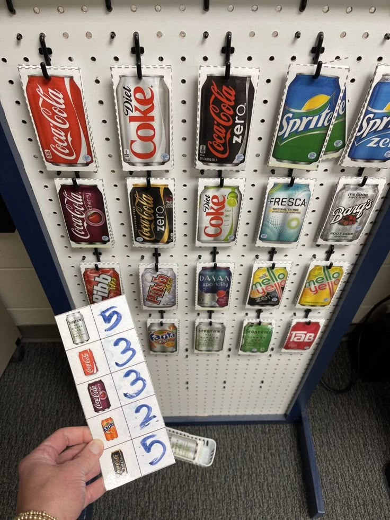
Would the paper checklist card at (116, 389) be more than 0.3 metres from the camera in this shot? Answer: Yep.
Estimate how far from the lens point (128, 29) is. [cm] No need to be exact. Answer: Roughly 35 centimetres.
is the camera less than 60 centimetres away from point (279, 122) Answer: Yep.
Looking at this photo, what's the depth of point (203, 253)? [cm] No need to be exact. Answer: Roughly 50 centimetres.
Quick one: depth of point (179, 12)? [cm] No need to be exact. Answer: Roughly 35 centimetres.
